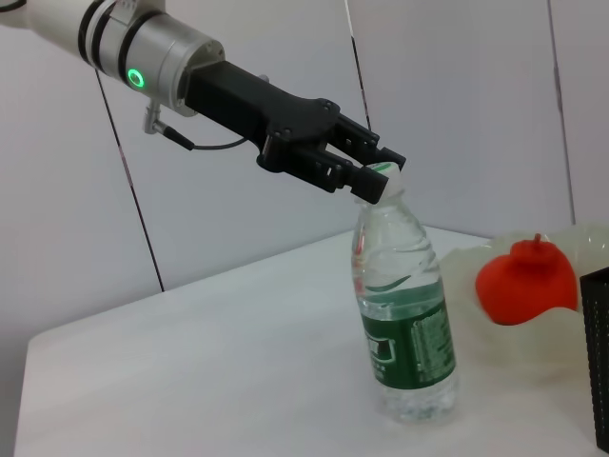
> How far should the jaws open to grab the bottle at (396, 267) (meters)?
About 0.060 m across.
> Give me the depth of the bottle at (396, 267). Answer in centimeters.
Estimated at 39.3 cm.
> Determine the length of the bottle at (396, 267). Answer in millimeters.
Best guess, 185 mm.
